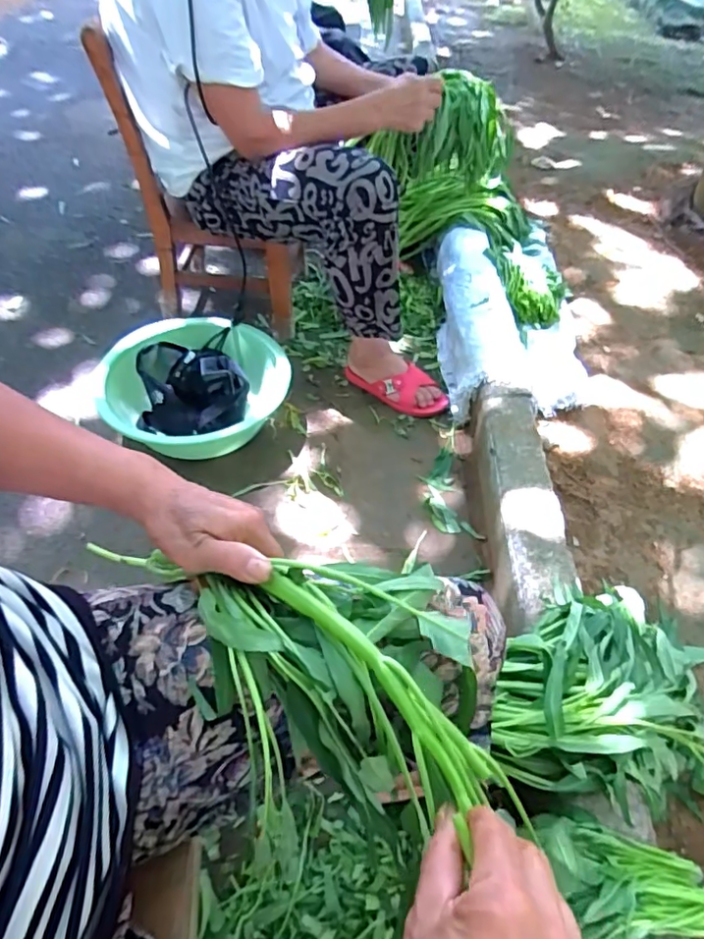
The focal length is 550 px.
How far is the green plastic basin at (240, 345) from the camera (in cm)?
107.1
